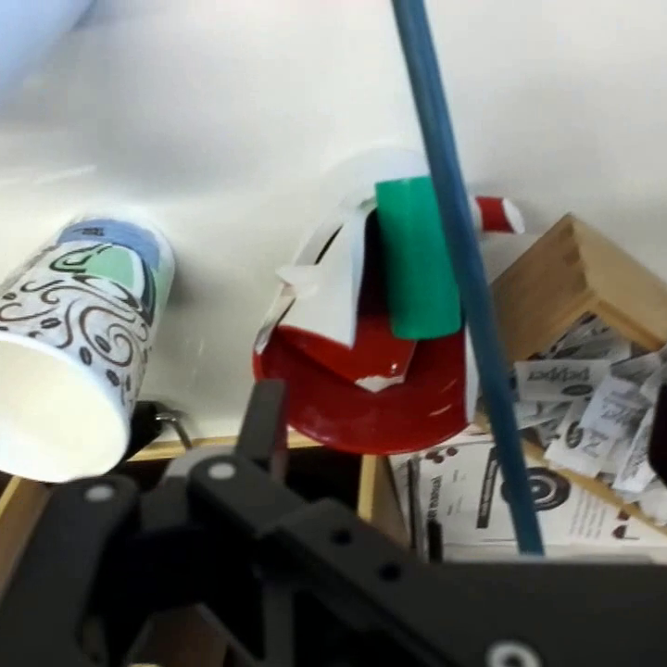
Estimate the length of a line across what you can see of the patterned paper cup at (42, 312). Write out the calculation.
Actual size: about 11.4 cm
Endpoints: (0, 469), (66, 227)
Size in pixels = sqrt((66 - 0)^2 + (469 - 227)^2) = 251 px
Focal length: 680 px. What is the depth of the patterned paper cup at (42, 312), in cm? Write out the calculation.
Depth = focal length * actual size / size in pixels = 680 * 11.4 / 251 = 30.9 cm
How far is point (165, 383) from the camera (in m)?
0.421
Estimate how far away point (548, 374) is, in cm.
29.1
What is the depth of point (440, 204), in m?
0.188
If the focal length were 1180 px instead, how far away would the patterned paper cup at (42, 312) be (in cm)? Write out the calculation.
Depth = focal length * actual size / size in pixels = 1180 * 11.4 / 251 = 53.6 cm
